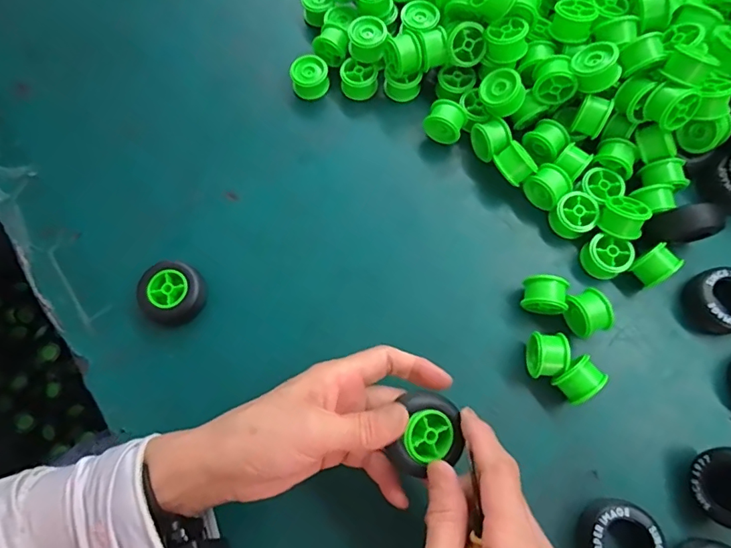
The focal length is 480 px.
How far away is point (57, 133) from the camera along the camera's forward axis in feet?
1.417

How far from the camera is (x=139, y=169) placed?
0.418 metres

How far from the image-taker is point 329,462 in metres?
0.319

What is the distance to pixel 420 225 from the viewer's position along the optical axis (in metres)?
0.422

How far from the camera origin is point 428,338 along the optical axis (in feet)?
1.268

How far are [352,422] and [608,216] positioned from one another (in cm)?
26.4

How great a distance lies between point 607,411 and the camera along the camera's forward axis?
1.192ft

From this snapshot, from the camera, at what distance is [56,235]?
401 mm

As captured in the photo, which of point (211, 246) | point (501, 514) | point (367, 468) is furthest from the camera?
point (211, 246)

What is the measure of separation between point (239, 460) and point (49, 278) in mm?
253

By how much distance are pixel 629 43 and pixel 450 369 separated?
28.4 centimetres

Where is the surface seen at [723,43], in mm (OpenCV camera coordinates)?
(282, -182, 383)

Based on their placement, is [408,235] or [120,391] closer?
[120,391]

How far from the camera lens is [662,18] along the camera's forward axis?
37.7 centimetres

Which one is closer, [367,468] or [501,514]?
[501,514]

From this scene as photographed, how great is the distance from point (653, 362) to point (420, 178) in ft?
0.781

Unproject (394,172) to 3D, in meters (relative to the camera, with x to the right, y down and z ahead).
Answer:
(0.026, -0.092, 0.435)

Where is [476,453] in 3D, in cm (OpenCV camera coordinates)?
(6.2, 10.1, 27.1)

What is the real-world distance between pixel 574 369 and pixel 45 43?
556 millimetres

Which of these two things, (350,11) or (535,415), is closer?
(535,415)

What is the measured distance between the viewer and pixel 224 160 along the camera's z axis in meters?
0.422

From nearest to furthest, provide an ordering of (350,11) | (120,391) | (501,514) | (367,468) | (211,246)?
(501,514) → (367,468) → (120,391) → (211,246) → (350,11)

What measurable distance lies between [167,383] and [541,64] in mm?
390
